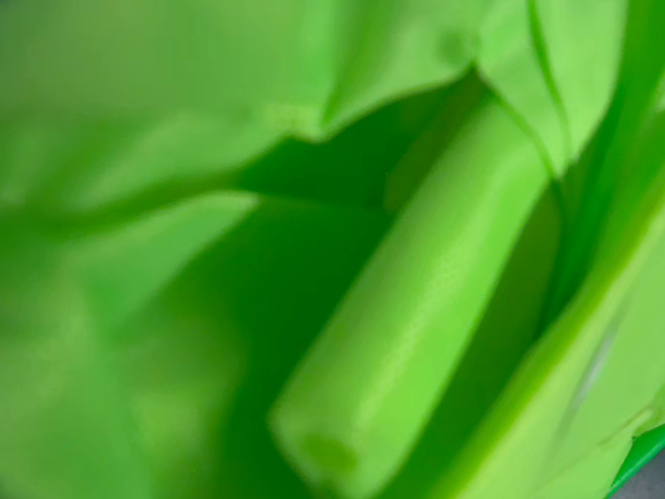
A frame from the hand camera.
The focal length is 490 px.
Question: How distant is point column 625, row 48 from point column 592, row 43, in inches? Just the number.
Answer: 0.3

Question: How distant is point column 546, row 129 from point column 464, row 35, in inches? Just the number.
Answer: 0.6

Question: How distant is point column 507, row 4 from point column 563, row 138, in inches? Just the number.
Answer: 0.6

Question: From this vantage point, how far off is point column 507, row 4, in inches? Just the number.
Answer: 2.0

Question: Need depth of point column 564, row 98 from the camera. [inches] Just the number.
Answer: 2.2

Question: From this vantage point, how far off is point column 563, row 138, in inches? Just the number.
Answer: 2.2

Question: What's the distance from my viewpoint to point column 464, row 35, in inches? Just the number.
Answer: 2.0

